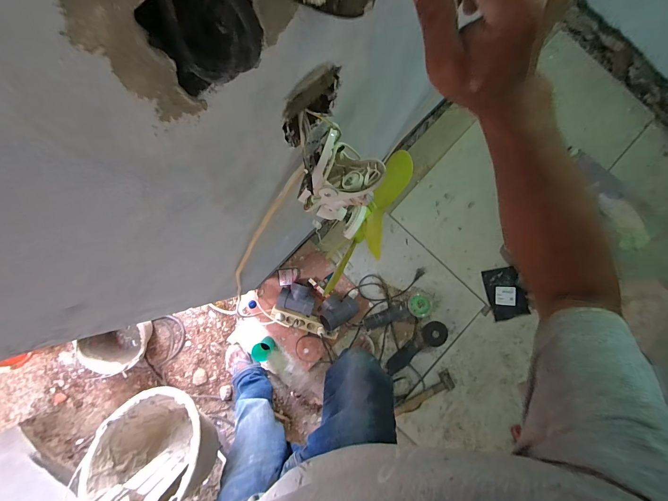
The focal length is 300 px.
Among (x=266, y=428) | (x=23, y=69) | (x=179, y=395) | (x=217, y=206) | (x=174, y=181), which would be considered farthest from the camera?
(x=266, y=428)

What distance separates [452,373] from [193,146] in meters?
1.40

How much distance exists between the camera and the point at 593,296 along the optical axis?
30.6 cm

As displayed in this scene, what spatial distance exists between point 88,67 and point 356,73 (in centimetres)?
28.2

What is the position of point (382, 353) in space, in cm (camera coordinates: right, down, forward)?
(20.7, 43.8, 129.0)

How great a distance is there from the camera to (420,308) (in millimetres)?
1205

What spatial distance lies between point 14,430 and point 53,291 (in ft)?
4.50

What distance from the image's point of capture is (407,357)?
1229mm

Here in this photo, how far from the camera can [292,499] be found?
37.8 cm

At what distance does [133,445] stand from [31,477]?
0.66m

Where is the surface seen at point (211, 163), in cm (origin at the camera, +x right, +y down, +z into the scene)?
(-10.1, -7.2, 25.1)

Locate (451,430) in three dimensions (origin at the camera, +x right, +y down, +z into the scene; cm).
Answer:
(50.5, 77.2, 129.5)

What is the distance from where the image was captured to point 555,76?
1.43 meters

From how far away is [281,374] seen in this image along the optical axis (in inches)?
51.14

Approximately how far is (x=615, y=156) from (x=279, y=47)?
1759mm

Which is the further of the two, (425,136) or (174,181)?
(425,136)

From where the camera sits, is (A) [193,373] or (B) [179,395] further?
(A) [193,373]

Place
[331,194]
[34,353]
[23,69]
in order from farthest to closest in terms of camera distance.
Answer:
[34,353], [331,194], [23,69]

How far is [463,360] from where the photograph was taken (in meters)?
1.32

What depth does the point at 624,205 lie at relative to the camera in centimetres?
119.4

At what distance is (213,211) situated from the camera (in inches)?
12.88

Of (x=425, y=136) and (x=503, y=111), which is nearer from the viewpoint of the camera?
(x=503, y=111)

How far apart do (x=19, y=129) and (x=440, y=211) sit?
1323mm
